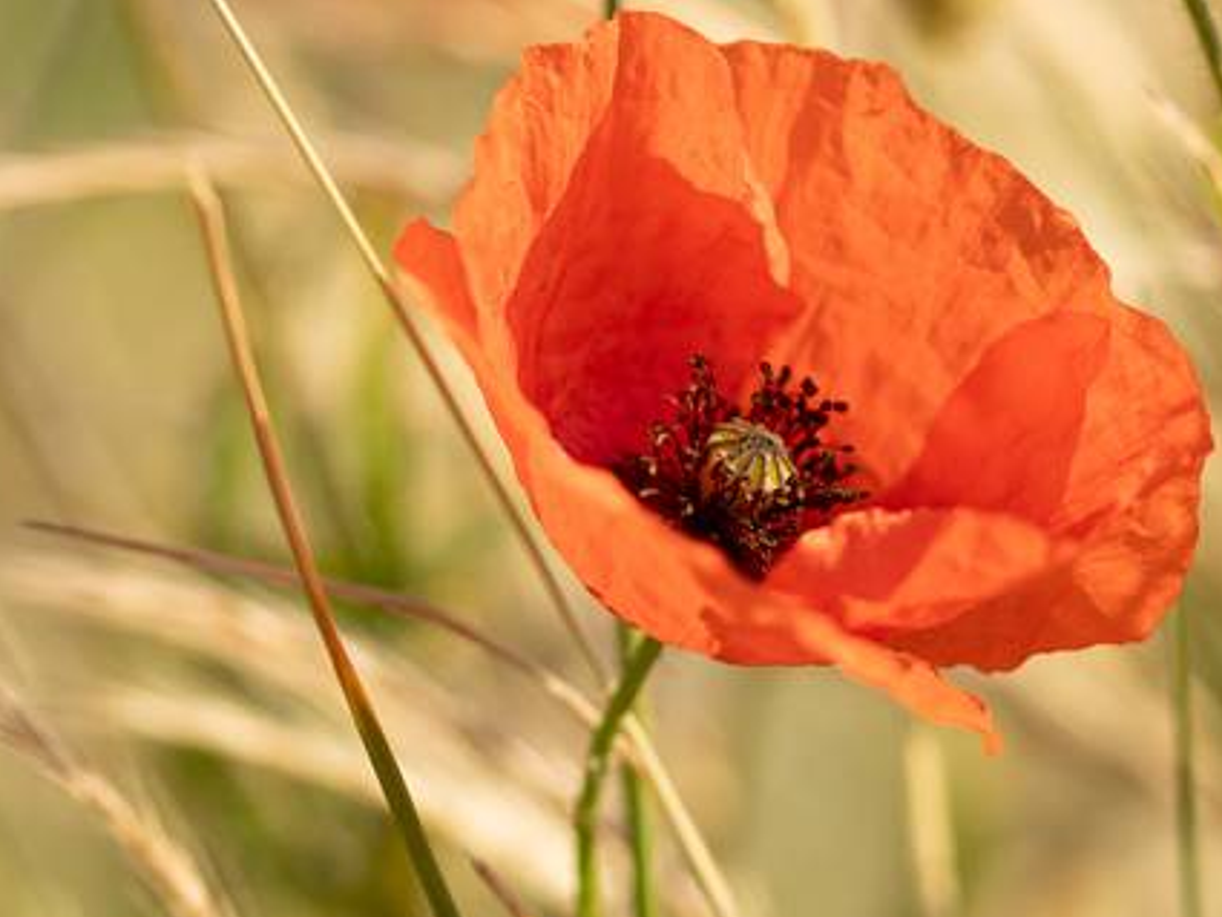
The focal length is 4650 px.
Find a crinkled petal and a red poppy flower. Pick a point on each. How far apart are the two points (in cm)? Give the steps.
Crinkled petal: at (657, 550), depth ~ 31.1 cm
Red poppy flower: at (812, 366), depth ~ 36.8 cm
Gap across the image ~ 1.7 cm
Depth gap = 36.8 - 31.1 = 5.7 cm
Distance = sqrt(gap across the image**2 + depth gap**2) = sqrt(1.7**2 + 5.7**2) = 5.9 cm
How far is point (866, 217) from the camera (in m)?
0.348
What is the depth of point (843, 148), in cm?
34.4
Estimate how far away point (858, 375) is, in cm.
35.9
